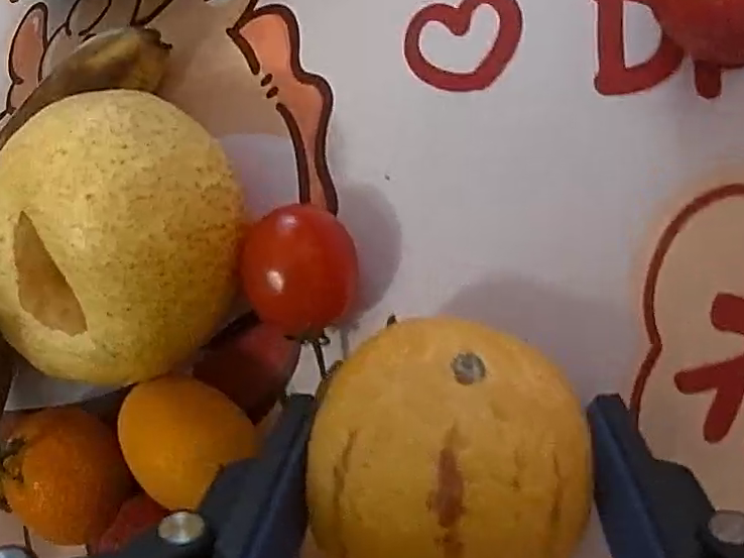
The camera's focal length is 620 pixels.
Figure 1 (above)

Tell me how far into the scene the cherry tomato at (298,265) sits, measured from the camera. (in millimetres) 124
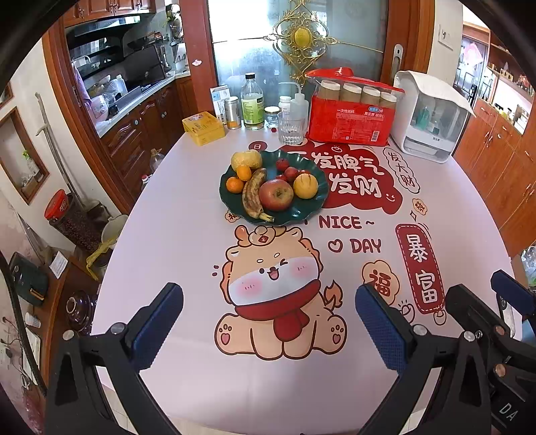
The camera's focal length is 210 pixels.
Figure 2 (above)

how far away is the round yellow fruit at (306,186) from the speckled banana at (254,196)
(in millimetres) 107
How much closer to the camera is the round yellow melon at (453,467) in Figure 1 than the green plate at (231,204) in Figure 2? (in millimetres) 328
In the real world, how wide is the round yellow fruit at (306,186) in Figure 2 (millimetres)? 53
